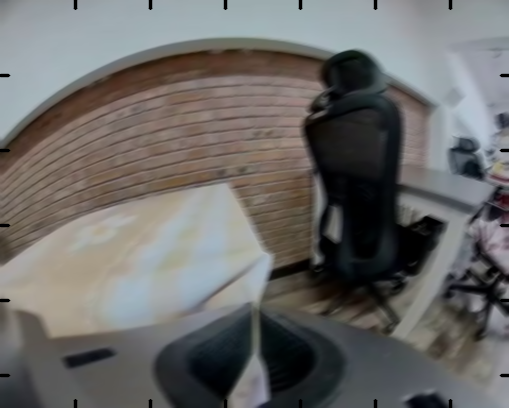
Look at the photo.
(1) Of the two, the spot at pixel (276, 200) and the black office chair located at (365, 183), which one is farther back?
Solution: The spot at pixel (276, 200).
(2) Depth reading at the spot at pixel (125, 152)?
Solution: 28.1 inches.
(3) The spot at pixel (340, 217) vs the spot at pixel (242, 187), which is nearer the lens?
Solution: The spot at pixel (340, 217).
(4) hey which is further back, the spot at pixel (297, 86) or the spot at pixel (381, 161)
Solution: The spot at pixel (297, 86).
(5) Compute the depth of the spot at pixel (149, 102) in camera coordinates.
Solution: 27.1 inches.
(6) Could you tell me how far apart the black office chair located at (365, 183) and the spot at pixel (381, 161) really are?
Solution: 3.9 inches.
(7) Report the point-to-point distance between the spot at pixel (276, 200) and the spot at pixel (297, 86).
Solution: 27.3 inches.
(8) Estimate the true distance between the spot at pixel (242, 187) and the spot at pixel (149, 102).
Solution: 26.7 inches.
